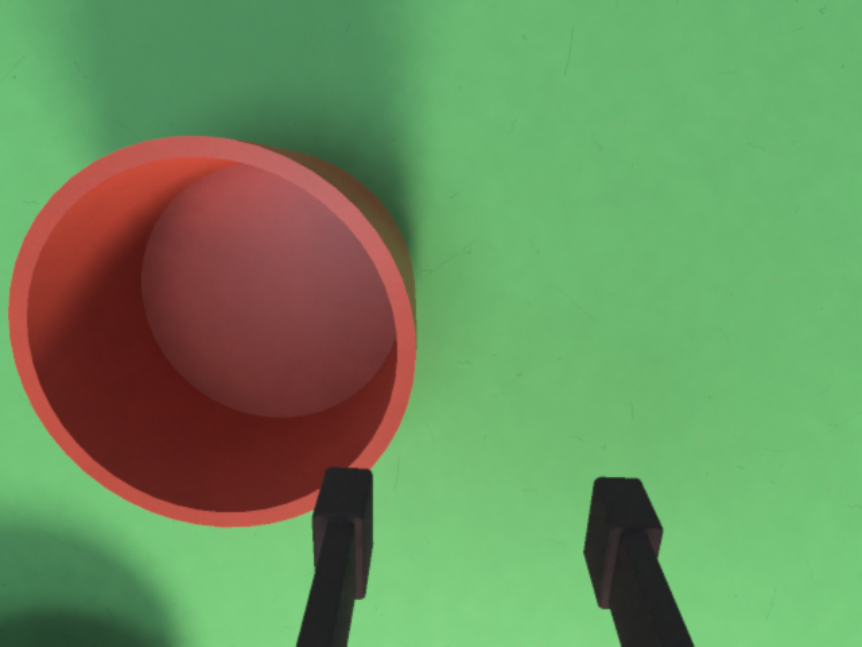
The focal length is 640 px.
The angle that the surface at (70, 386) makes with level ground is 88 degrees.
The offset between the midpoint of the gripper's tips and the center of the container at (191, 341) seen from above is 3 inches.
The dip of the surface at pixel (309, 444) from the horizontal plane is 87 degrees.
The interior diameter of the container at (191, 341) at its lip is 4 inches.
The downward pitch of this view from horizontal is 75 degrees.
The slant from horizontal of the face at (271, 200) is 0 degrees.
